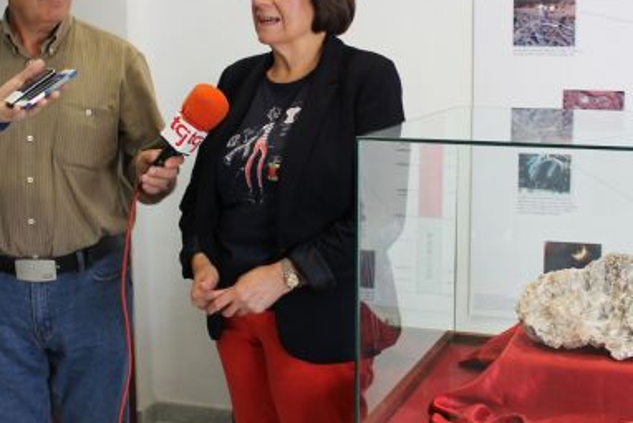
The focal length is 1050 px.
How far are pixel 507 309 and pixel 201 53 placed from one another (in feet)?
8.20

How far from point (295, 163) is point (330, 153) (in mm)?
71

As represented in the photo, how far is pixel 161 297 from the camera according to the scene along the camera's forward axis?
416 cm

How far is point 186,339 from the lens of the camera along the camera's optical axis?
417 centimetres

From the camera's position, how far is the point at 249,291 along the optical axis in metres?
2.04

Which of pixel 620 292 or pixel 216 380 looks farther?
pixel 216 380

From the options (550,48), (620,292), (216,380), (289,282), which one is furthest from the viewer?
(216,380)

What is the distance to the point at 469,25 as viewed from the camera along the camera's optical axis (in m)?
3.55

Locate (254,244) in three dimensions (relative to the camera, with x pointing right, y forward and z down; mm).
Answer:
(-126, 2141, 67)

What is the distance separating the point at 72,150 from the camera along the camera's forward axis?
2.50 m

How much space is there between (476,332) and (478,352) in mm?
36

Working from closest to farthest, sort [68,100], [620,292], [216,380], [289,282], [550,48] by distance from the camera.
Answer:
[620,292], [289,282], [68,100], [550,48], [216,380]

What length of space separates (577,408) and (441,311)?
31 centimetres

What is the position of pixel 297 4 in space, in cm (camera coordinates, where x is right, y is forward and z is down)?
(-4, 214, -43)

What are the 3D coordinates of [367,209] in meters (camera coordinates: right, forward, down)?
(0.08, 1.70, 0.00)

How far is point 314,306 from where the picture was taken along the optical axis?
6.86 ft

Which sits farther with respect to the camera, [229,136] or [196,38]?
[196,38]

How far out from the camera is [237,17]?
12.7 ft

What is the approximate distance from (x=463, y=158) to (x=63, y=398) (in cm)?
144

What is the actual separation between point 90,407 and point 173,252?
155 centimetres

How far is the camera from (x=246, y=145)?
7.05 feet

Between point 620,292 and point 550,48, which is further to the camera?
point 550,48

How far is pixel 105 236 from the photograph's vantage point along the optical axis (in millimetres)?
2574
